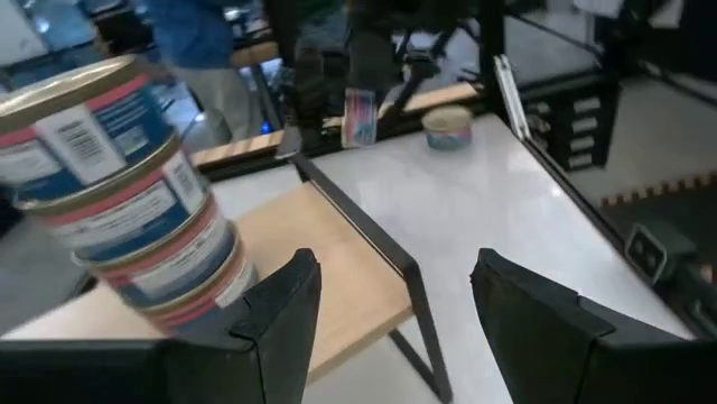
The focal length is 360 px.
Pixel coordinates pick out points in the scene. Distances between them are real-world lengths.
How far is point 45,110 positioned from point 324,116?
1.907 feet

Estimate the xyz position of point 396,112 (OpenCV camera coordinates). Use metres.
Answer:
(0.066, -0.182, 0.711)

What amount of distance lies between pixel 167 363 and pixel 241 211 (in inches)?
25.46

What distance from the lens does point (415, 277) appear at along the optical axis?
0.716ft

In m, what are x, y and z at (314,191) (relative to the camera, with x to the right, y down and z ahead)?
(-0.048, -0.014, 0.361)

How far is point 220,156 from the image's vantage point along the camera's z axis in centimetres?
84.5

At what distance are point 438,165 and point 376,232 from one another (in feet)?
1.360

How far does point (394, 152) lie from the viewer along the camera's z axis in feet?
2.306

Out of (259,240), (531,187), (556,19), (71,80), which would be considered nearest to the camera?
(71,80)

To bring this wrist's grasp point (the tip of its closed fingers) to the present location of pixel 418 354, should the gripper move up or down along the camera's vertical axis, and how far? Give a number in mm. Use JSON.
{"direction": "down", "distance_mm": 131}

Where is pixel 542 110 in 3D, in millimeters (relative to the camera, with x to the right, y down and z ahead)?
(364, -192, 727)

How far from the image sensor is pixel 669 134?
2.039m

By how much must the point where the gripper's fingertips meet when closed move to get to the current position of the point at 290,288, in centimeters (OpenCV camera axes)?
(-2.5, -0.1, -3.1)

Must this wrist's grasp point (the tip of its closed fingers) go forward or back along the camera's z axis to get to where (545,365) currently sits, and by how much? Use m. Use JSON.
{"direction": "back", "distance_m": 0.039}

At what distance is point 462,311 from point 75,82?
14.68 inches

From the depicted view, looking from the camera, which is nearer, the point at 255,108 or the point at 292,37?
the point at 292,37

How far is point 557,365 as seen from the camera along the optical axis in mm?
66

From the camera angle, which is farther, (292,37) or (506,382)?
(292,37)

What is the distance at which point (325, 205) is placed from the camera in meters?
0.335

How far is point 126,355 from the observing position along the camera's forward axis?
0.035 metres

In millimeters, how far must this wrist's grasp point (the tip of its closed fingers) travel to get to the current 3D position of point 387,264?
154

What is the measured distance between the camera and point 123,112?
0.581 ft

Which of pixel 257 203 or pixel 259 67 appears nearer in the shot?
pixel 257 203

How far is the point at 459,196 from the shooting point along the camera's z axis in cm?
54.7

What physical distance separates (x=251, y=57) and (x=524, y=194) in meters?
1.646

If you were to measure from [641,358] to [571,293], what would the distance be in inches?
1.09

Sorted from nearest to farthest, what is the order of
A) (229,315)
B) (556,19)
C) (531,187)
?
1. (229,315)
2. (531,187)
3. (556,19)
